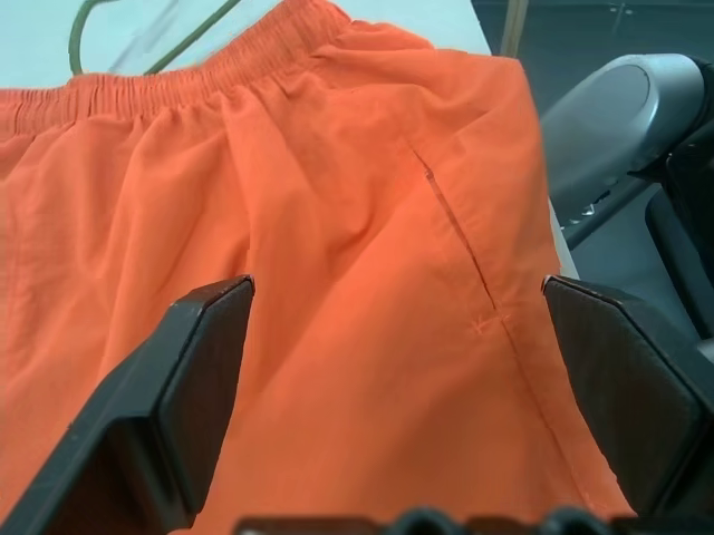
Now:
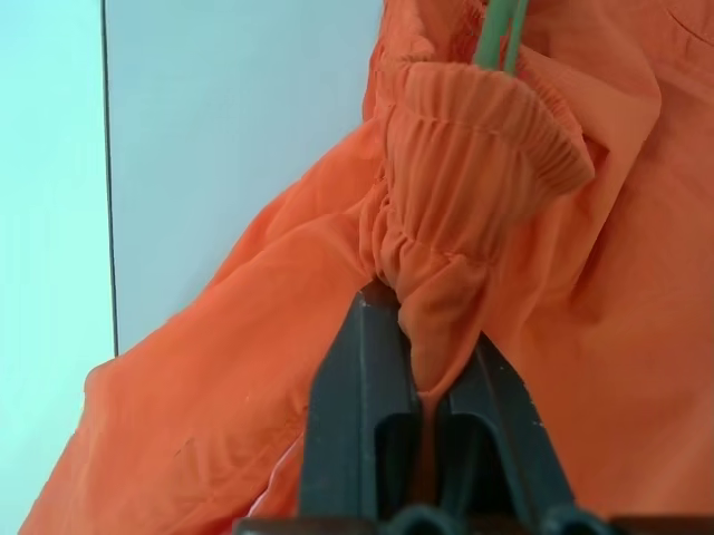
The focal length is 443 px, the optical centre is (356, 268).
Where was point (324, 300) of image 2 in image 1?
out of view
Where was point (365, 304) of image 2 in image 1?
moved
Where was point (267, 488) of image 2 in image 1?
out of view
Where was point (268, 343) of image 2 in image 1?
out of view
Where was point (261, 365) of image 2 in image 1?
out of view
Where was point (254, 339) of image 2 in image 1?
out of view
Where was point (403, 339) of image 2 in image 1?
moved
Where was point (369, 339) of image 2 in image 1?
moved
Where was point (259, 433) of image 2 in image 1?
out of view
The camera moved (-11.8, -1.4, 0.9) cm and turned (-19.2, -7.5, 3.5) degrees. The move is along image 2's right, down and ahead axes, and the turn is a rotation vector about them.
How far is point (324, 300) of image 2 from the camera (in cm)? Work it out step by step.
Match in image 1: out of view, so can't triangulate
Depth by eye ≈ 10.8 cm
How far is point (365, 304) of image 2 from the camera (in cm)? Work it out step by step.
Match in image 1: it moved, so can't triangulate
Depth by eye ≈ 7.3 cm
